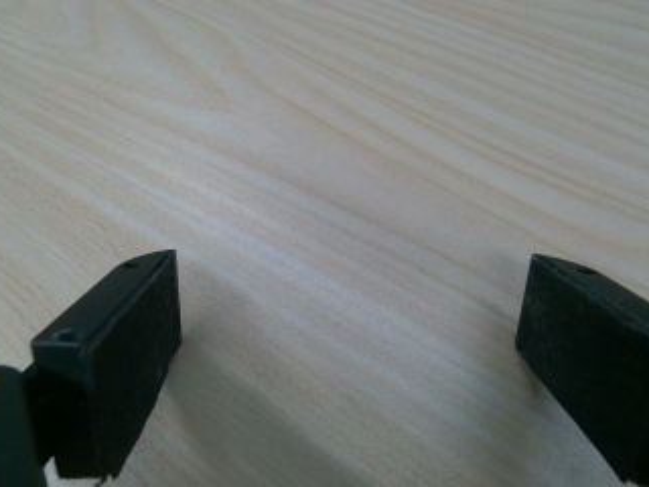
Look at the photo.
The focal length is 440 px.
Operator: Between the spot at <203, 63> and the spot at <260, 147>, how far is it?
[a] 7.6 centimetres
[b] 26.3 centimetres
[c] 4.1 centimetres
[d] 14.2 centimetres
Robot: c
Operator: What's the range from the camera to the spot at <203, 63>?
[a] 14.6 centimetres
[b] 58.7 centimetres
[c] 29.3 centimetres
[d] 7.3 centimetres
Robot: a
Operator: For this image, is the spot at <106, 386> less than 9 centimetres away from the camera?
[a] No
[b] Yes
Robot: b
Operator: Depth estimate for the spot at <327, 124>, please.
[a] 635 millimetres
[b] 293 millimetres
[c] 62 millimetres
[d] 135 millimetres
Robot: d
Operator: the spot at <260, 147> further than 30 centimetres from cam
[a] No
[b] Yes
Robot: a
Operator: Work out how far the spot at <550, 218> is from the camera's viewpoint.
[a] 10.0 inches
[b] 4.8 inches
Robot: b
